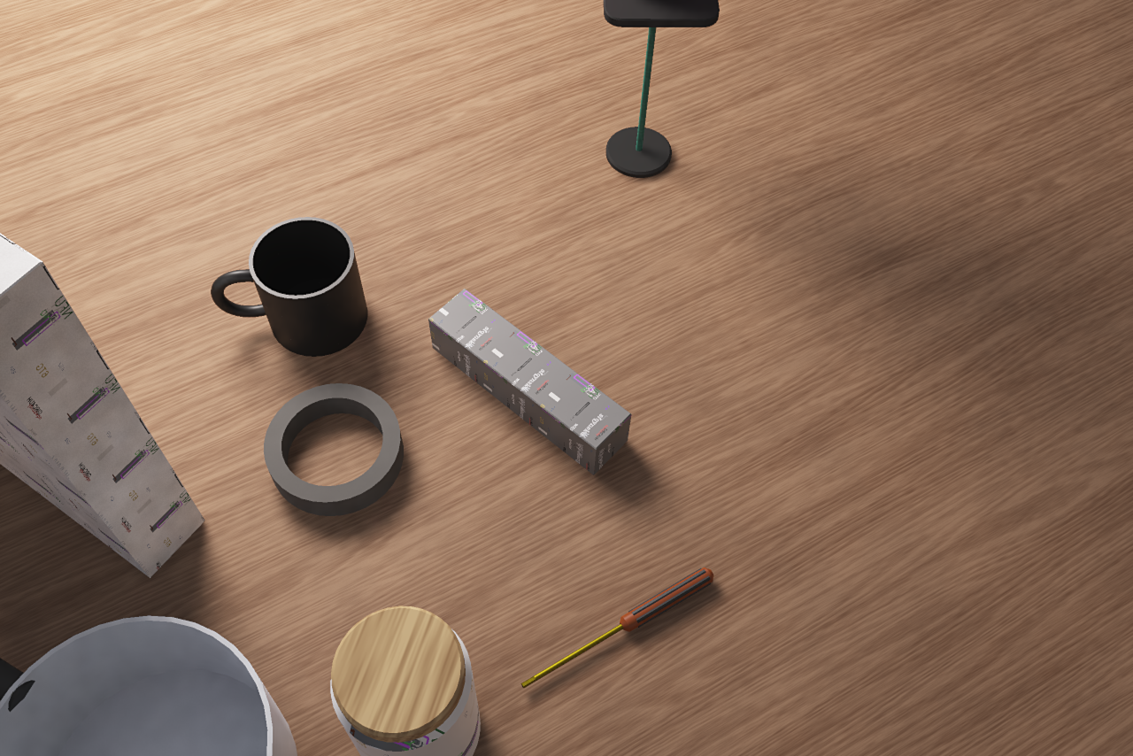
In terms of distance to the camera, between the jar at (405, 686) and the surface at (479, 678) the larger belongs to the surface at (479, 678).
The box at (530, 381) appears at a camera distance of 815mm.
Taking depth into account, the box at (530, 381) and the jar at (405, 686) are 283mm apart.
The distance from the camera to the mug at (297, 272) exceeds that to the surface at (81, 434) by 272mm.
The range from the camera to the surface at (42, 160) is 981mm.
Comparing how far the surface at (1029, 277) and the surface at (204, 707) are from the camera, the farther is the surface at (1029, 277).
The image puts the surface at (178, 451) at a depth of 824mm.
